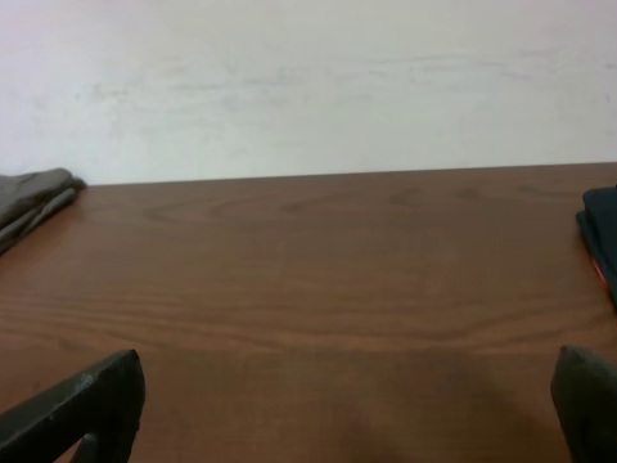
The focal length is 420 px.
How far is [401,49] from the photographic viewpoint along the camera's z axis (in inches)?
19.75

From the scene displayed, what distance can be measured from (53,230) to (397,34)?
1.663ft

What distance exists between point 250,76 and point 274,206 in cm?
17.4

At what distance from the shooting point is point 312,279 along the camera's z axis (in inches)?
15.85

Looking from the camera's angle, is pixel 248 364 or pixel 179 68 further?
pixel 179 68

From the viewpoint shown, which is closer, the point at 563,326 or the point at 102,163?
the point at 563,326

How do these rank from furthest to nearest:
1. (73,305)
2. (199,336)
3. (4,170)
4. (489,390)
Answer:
(4,170), (73,305), (199,336), (489,390)

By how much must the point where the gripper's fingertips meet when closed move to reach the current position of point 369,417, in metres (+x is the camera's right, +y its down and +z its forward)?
(0.032, 0.086, 0.173)

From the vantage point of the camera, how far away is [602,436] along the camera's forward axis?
0.254ft

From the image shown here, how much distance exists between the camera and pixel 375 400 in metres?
0.28

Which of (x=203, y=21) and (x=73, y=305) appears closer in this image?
(x=73, y=305)

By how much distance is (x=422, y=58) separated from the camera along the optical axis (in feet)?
1.65

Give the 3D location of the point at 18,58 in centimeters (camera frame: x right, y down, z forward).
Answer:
(-39.4, -23.7, 60.2)

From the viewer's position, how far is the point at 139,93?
0.59m

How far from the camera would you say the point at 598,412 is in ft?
0.24

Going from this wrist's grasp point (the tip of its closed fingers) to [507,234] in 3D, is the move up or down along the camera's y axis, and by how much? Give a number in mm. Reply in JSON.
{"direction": "up", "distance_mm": 31}

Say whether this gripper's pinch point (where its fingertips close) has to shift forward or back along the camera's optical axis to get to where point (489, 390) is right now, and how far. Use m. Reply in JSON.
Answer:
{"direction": "forward", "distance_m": 0.175}

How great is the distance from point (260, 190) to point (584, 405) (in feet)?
1.76

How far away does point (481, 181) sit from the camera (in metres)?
0.53

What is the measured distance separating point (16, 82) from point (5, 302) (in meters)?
0.35

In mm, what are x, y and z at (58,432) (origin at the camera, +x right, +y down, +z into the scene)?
(-41, 33, 73)

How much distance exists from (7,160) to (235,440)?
0.65 metres

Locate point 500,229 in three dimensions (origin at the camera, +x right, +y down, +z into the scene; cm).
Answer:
(20.7, -0.2, 43.0)

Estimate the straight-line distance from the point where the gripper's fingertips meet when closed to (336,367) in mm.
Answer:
223

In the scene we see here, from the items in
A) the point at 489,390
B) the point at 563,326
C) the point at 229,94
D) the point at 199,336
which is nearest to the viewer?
the point at 489,390

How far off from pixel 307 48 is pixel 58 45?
0.34 metres

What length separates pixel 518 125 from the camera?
0.52 m
